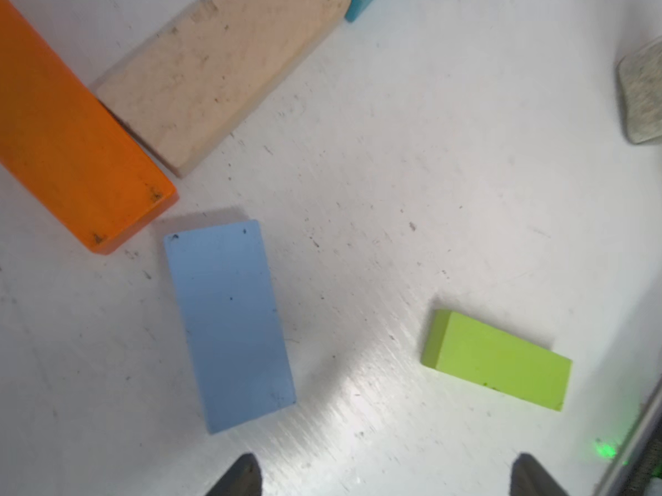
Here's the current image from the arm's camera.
depth reading for the light blue block at x=229, y=327:
0.12 meters.
depth reading for pixel x=631, y=156:
0.20 meters.
depth reading for pixel x=215, y=444:
0.13 meters.
depth reading for pixel x=361, y=111:
0.15 meters.
depth reading for pixel x=621, y=63:
0.20 meters.
depth reading for pixel x=58, y=256:
0.12 meters.
